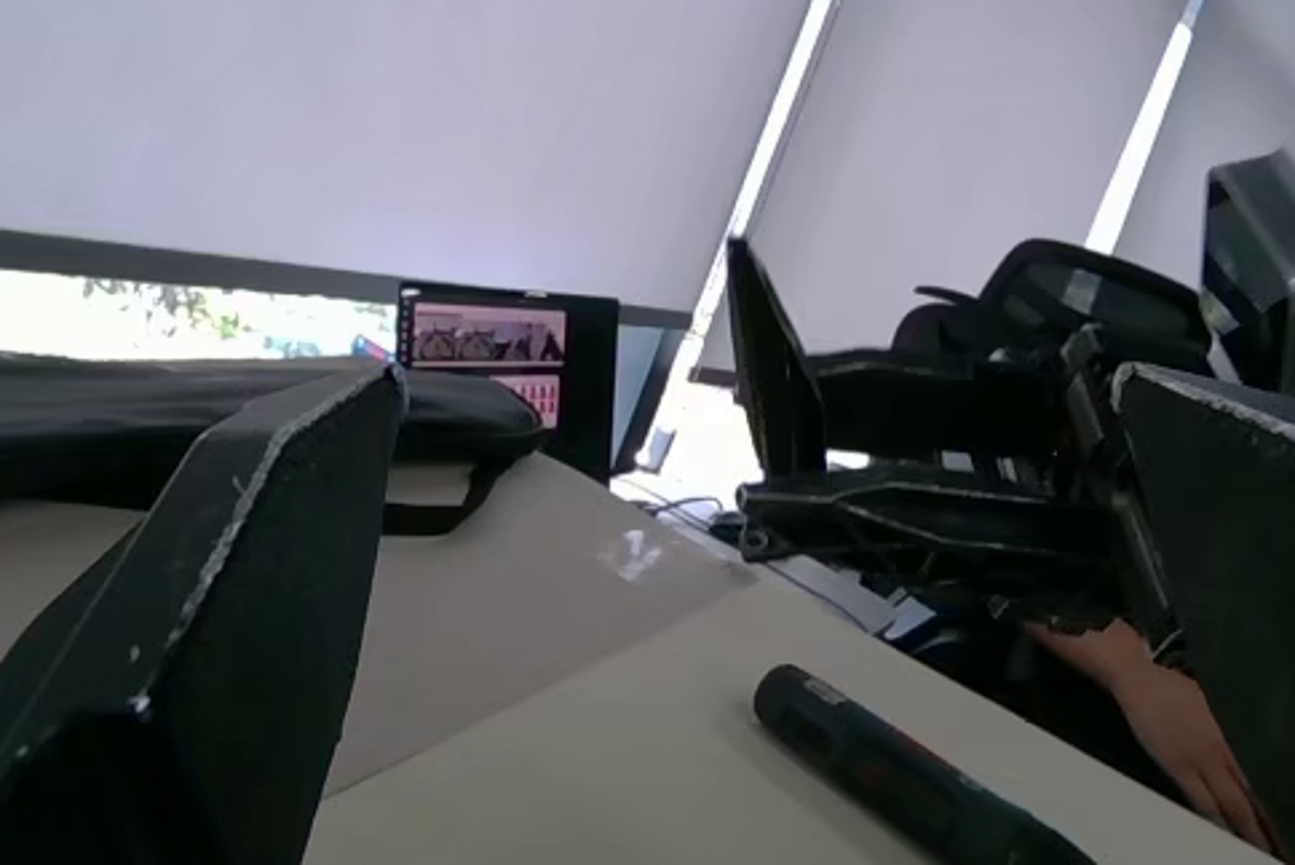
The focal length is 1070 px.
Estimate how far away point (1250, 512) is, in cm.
8.1
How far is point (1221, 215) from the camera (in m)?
0.21
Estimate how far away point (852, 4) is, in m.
1.40
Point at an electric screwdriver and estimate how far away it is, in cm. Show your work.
Pixel: (921, 804)
Endpoints: (918, 844), (968, 778)
Size in pixels = sqrt((968 - 918)**2 + (844 - 778)**2) = 83 px
True size ~ 3.7 cm
Depth = focal length * true size / size in pixels = 1070 * 3.7 / 83 = 47.7 cm
